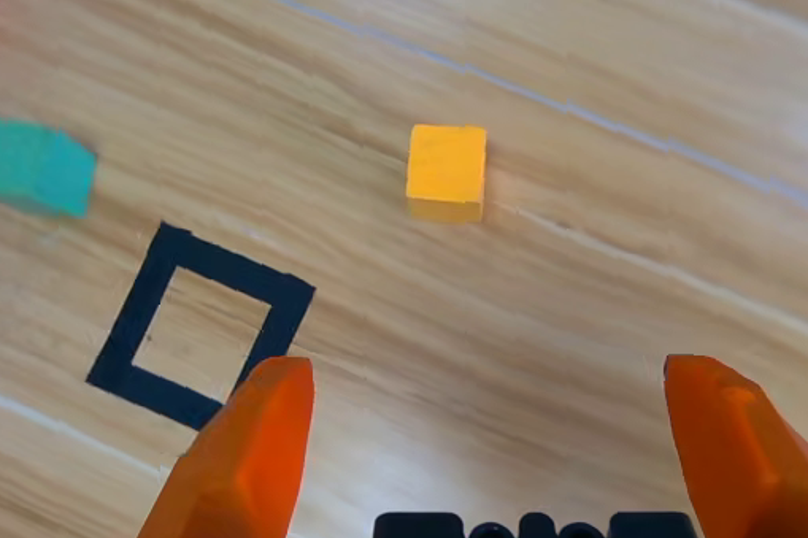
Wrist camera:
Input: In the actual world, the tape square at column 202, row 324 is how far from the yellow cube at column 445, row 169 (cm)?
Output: 16.7 cm
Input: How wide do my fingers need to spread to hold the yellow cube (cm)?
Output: 4.0 cm
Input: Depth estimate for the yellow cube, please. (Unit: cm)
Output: 32.1 cm
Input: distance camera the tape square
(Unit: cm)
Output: 35.9 cm
